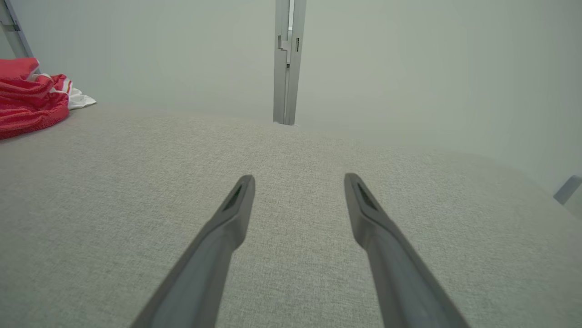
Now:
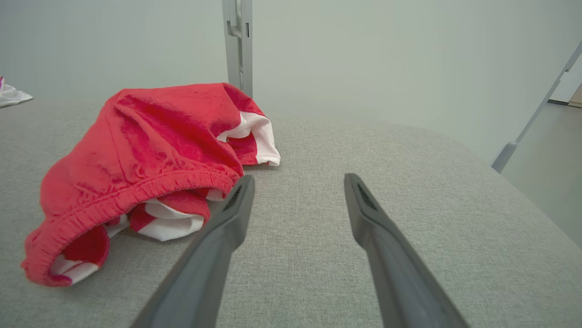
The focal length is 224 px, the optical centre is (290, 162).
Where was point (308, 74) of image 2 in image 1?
[355, 90]
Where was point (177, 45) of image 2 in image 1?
[227, 58]
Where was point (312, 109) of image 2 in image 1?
[355, 125]
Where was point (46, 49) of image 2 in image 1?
[108, 57]
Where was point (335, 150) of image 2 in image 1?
[392, 179]
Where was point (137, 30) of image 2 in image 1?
[192, 42]
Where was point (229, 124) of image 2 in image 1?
moved
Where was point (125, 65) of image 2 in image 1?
[178, 74]
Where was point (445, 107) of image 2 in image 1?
[504, 132]
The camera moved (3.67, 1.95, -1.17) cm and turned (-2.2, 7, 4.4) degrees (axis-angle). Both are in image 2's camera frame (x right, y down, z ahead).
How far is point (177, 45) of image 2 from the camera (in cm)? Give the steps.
Match in image 1: (227, 58)
Lens distortion: small
With the camera's turn undone = (227, 58) rotated by (2.2, -7, -4.4) degrees = (186, 49)
Disparity in x = 186 - 177 = 9 px, too small to triangulate
Depth by eye ~ 66.5 cm
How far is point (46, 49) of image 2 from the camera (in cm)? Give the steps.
Match in image 1: (108, 57)
Lens distortion: too large to triangulate
Depth by eye ~ 67.8 cm
